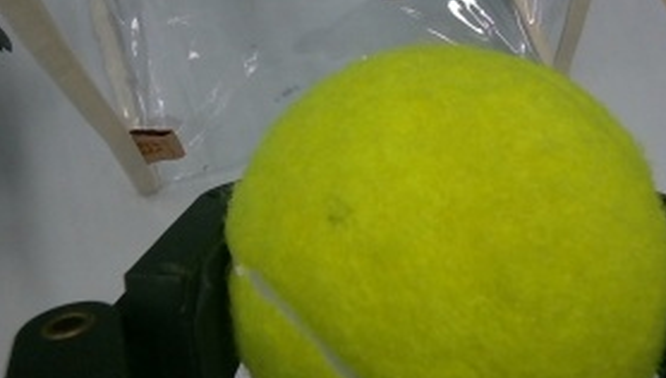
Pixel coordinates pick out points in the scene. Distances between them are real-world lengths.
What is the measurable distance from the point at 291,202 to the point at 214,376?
0.028m

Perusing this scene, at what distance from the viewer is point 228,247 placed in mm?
77

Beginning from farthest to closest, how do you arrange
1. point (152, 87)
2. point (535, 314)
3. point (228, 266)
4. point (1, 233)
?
point (152, 87) → point (1, 233) → point (228, 266) → point (535, 314)

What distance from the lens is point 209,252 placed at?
76mm

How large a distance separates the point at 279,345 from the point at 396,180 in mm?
26

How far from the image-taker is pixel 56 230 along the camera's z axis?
0.905 feet

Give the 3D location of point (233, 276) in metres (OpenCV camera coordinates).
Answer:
(-0.014, 0.012, 0.076)

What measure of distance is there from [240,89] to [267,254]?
0.807 feet

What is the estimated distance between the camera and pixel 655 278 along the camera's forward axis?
62mm

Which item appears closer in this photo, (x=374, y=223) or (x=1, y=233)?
(x=374, y=223)

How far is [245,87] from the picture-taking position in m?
0.302

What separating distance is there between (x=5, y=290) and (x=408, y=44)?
0.248 meters

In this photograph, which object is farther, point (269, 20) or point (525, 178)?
point (269, 20)

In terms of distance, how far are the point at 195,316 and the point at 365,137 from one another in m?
0.033

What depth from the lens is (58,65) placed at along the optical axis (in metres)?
0.177

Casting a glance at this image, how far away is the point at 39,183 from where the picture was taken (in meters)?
0.284

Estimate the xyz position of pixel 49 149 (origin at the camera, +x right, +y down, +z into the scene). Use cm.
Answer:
(-14.8, -2.1, 29.0)

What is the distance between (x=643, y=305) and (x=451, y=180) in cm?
2.8

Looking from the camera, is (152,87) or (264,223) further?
(152,87)

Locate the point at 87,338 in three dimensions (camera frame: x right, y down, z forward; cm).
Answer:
(-2.9, 1.8, 6.5)

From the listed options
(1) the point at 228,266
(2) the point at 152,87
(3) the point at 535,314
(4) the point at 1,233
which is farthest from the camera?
(2) the point at 152,87

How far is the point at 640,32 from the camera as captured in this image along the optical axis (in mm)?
317

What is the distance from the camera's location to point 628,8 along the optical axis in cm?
32.3
